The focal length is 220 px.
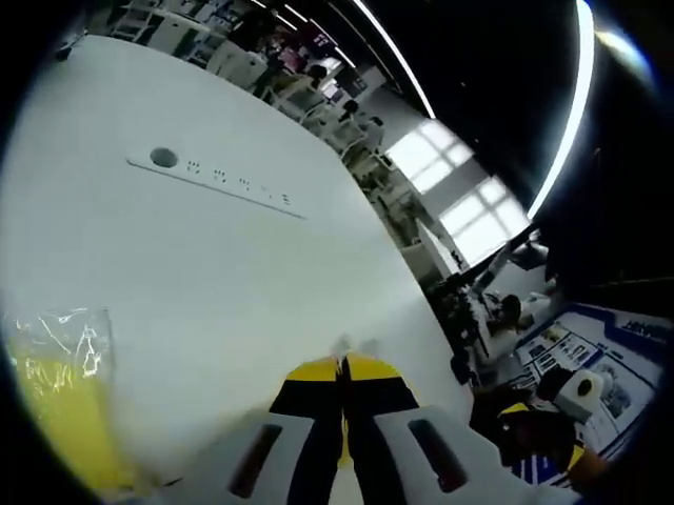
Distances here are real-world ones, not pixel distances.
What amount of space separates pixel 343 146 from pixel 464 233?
10.395ft

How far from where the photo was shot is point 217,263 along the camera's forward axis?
195 millimetres

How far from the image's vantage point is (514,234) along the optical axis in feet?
11.925

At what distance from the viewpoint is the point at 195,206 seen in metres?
0.206

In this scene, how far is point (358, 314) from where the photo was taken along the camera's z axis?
13.09 inches

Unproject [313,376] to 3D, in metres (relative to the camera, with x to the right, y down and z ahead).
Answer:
(-0.012, 0.051, 0.081)

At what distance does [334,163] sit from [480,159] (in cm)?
497.2

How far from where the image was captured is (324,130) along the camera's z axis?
245.4 centimetres

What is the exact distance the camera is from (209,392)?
0.117 meters

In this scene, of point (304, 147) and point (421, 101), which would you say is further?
point (421, 101)

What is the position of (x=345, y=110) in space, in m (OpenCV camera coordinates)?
(0.061, -1.900, 2.559)

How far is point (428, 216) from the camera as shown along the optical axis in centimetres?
452.6

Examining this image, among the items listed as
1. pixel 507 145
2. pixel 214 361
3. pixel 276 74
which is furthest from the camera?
pixel 507 145

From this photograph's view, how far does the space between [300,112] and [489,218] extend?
413.5 centimetres

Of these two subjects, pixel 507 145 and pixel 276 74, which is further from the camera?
pixel 507 145

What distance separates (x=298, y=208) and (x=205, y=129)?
23.2cm

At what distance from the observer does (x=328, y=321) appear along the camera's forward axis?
0.271 m

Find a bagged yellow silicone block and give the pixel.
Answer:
(53, 389)
